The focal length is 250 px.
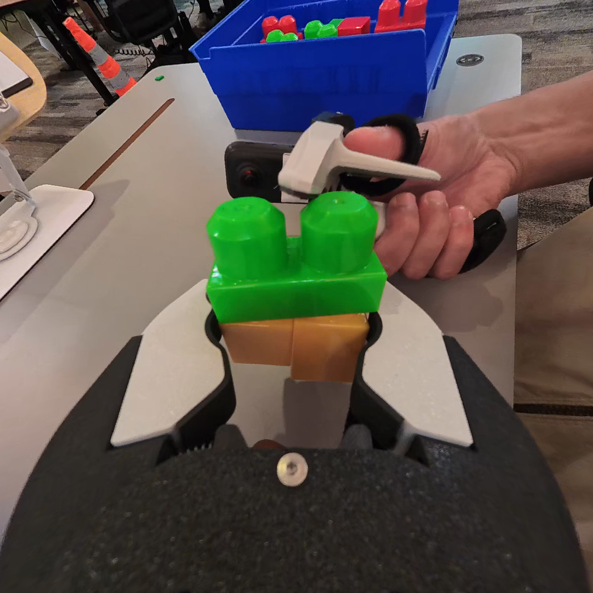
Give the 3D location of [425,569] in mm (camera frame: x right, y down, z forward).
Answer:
(20, 42, 38)

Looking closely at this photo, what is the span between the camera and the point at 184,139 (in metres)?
0.419

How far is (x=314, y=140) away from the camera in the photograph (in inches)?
3.56

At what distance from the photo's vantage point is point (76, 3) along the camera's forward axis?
3.555 meters

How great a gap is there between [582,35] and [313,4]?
242.4 centimetres

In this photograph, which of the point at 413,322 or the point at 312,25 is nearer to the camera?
the point at 413,322

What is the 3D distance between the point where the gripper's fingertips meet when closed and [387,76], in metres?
0.265

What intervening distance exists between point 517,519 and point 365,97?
14.22 inches

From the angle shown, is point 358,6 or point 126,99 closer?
point 358,6

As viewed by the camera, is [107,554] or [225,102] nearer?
[107,554]

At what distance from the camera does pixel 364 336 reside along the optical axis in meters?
0.099

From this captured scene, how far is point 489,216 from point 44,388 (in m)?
0.402

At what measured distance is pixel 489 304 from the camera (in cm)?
19.8

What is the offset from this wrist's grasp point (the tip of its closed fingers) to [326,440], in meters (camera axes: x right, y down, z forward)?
(0.023, 0.111, 0.033)

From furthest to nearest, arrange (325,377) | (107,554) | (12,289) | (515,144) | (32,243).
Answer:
(32,243), (12,289), (515,144), (325,377), (107,554)

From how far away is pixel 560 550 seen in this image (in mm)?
42

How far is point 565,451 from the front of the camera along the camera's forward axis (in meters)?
0.171

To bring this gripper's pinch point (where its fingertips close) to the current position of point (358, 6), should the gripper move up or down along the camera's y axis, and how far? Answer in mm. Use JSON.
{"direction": "up", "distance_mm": 412}

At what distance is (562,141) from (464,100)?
0.225 metres

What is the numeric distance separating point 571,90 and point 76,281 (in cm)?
48.4

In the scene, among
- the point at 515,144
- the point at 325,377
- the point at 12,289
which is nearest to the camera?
the point at 325,377

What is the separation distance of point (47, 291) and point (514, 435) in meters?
0.436

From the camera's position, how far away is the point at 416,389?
69 millimetres

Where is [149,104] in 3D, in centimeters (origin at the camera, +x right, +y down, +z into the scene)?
(-30.5, -39.7, 51.5)

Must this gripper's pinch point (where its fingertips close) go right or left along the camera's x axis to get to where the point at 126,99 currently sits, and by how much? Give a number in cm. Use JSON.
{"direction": "left", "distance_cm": 37.7}

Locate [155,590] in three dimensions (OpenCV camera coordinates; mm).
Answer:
(-21, 43, 36)

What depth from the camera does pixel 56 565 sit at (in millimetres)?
40
